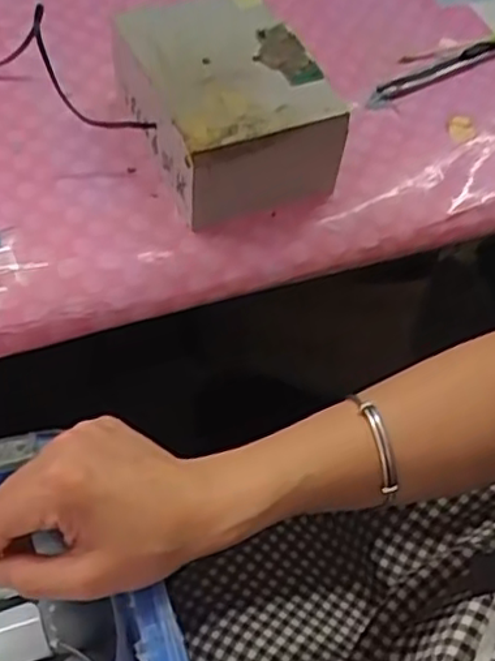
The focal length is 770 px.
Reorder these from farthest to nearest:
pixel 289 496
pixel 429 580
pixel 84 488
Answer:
pixel 429 580, pixel 289 496, pixel 84 488

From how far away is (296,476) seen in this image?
1.237 feet

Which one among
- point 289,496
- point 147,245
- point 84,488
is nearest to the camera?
point 84,488

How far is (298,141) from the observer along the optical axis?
0.41 meters

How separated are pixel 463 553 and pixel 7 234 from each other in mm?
345

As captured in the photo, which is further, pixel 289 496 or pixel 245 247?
pixel 245 247

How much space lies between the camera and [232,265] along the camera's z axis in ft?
1.37

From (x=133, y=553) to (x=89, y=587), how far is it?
0.03 metres

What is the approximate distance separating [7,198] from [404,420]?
0.25 meters

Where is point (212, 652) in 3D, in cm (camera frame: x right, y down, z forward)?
(-2.3, 21.6, 50.5)

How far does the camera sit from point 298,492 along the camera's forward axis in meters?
0.38

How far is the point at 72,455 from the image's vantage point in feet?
1.11

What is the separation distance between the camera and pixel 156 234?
1.396 ft

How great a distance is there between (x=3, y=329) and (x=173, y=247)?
10.3 cm

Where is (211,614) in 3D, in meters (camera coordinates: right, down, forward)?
(-0.025, 0.198, 0.524)

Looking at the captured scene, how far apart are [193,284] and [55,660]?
0.22m

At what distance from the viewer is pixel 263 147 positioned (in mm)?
405

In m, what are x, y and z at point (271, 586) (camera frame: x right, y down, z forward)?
(0.017, 0.184, 0.546)

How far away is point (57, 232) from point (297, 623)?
12.21 inches

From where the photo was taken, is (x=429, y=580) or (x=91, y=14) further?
(x=91, y=14)

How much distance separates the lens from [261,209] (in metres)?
0.44

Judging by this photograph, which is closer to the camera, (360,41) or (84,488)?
(84,488)

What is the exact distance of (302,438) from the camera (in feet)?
1.32
